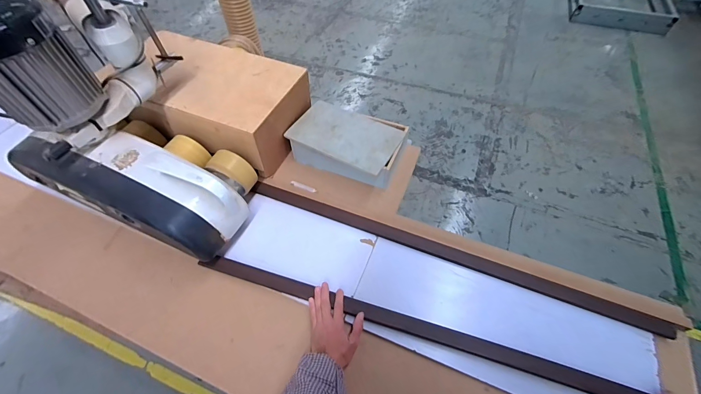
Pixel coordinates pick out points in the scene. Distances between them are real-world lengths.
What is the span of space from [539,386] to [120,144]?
96.3 cm

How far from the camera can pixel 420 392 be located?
0.587m

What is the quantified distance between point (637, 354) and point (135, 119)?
4.153 feet

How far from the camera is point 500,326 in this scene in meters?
0.632

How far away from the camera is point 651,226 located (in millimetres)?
2057

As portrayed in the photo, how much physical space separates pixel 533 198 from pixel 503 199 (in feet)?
0.669

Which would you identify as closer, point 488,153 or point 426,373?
point 426,373

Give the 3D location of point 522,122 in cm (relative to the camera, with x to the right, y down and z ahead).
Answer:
(133.6, -58.0, 245.4)

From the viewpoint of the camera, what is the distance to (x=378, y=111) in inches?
95.00

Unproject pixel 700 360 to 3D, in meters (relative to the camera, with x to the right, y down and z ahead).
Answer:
(1.736, 0.810, 1.564)

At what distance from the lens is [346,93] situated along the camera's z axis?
8.201 ft

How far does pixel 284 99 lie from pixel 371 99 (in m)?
1.792

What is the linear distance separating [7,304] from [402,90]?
2.681m

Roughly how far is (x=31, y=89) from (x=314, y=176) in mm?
566

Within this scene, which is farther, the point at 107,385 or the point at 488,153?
the point at 488,153

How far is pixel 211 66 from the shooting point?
2.826ft

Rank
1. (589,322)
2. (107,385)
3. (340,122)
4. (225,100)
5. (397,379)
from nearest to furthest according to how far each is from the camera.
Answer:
1. (397,379)
2. (589,322)
3. (225,100)
4. (340,122)
5. (107,385)

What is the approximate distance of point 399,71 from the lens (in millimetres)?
2694

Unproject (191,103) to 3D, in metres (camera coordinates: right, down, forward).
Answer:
(-0.386, -0.227, 0.768)

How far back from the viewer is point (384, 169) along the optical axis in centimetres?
79.7

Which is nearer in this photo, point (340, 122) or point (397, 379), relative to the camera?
point (397, 379)

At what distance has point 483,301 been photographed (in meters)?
0.656

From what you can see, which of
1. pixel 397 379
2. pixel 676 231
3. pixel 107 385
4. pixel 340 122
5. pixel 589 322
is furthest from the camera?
pixel 676 231
